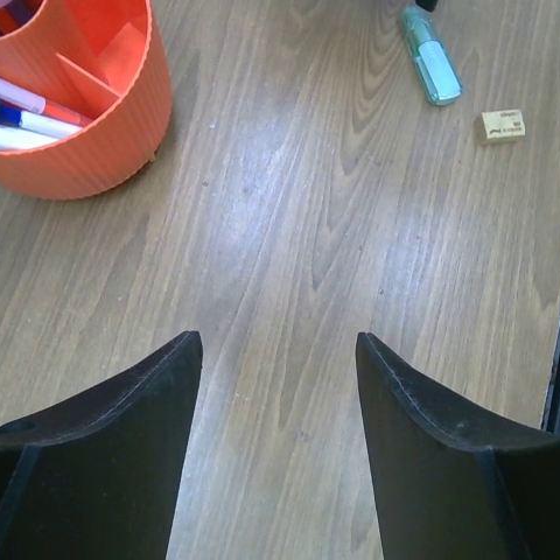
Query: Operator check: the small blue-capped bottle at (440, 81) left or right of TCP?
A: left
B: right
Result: B
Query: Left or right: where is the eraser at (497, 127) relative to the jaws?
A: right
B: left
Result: A
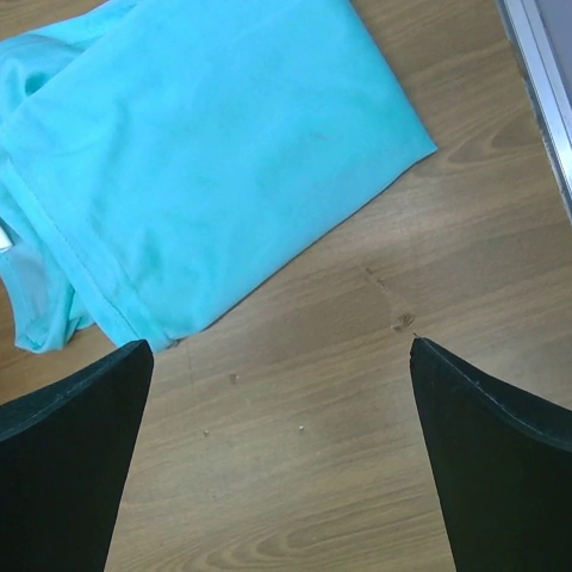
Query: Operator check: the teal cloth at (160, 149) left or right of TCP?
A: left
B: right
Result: A
